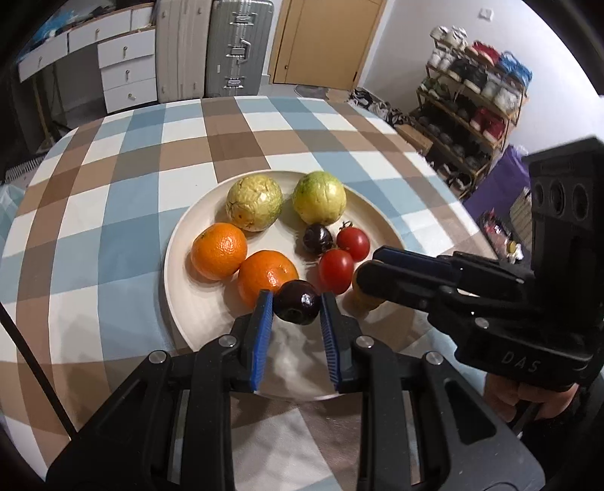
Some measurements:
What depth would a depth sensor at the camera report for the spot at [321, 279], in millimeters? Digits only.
197
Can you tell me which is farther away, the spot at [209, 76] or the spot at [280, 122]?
spot at [209, 76]
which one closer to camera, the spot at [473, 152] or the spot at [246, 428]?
spot at [246, 428]
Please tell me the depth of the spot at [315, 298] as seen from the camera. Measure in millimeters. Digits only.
126
